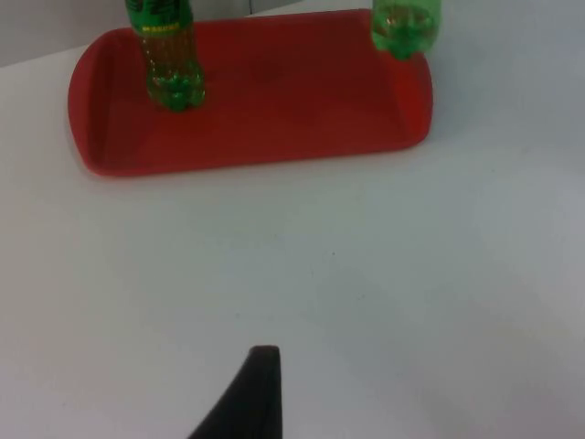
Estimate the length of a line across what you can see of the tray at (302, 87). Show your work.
Actual size ≈ 37.9 cm
Edges: (69, 107), (429, 75)
Size in the image = √((429 - 69)² + (107 - 75)²) = 361 px
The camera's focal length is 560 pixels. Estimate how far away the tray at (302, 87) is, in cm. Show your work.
Distance from the camera = focal length × actual size / size in the image = 560 × 37.9 / 361 = 58.8 cm
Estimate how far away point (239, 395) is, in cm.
9.3
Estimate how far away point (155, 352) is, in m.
0.429
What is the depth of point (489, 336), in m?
0.437
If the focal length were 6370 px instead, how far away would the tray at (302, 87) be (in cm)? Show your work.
Distance from the camera = focal length × actual size / size in the image = 6370 × 37.9 / 361 = 668.8 cm
